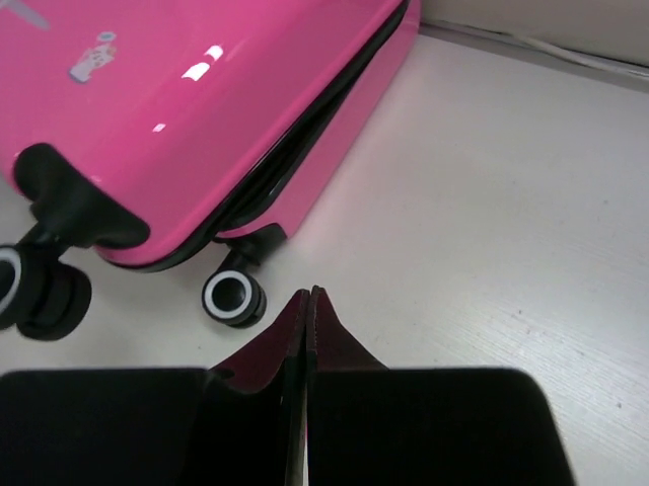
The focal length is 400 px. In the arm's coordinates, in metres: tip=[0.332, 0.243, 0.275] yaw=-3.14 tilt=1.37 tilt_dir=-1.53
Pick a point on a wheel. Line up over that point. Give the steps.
Wheel: at (233, 296)
Going straight down, the gripper lands at: (376, 392)
Offset right in the image ≈ -0.126 m
Offset up in the image ≈ 0.085 m
Image right, in the arm's axes = (cos(yaw), sin(yaw)) = (cos(-3.14), sin(-3.14)) = (-1.000, -0.002)
Image up, in the arm's axes = (-sin(yaw), cos(yaw)) = (0.002, -1.000)
Move = offset right × image right + offset up × image up = -0.126 × (-1.000, -0.002) + 0.085 × (0.002, -1.000) = (0.126, -0.085) m
Goal = tip + move = (0.332, 0.243) + (0.126, -0.085) = (0.458, 0.158) m
Distance to move = √(0.126² + (-0.085)²) = 0.152 m
Lined up to begin with (within 0.02 m)? 0.152 ≥ 0.02, so no
